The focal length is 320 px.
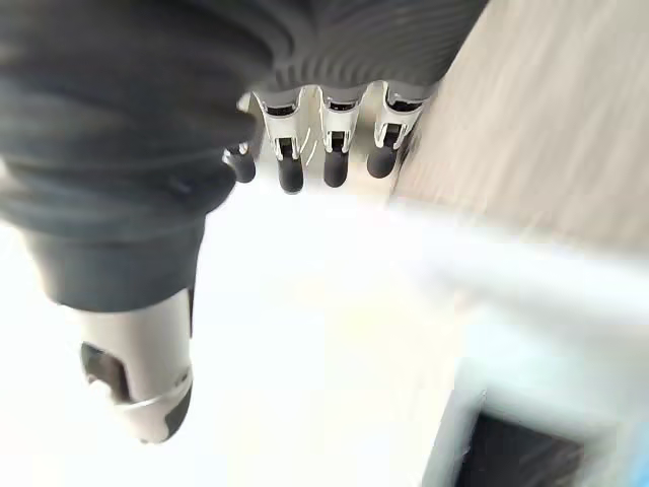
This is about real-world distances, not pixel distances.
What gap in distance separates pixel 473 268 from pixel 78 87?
0.756 ft

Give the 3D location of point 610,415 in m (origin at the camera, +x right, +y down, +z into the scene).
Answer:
(0.142, 0.074, 0.148)

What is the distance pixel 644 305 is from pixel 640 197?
52mm

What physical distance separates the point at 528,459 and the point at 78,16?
0.236 metres

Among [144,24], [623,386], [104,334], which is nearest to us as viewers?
[144,24]

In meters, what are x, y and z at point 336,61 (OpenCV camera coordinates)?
(0.005, -0.037, 0.061)

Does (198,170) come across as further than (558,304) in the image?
No

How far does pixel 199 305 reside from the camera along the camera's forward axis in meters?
0.575

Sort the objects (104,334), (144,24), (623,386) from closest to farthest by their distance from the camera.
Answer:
(144,24), (104,334), (623,386)

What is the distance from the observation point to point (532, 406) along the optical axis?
6.65 inches

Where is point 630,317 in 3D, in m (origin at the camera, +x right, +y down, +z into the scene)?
(0.146, 0.027, 0.144)

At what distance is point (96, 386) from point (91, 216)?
38 mm

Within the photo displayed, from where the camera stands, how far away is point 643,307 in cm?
14.1

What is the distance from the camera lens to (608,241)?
163 mm

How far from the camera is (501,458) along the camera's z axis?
0.587 feet

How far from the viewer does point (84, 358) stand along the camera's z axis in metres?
0.060

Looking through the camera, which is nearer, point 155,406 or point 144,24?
point 144,24

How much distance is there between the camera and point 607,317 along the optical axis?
15.2cm

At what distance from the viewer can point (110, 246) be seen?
49 millimetres

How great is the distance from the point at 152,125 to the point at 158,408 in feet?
0.195

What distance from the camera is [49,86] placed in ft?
0.122

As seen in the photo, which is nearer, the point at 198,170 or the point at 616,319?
the point at 198,170

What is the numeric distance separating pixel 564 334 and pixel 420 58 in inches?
6.72
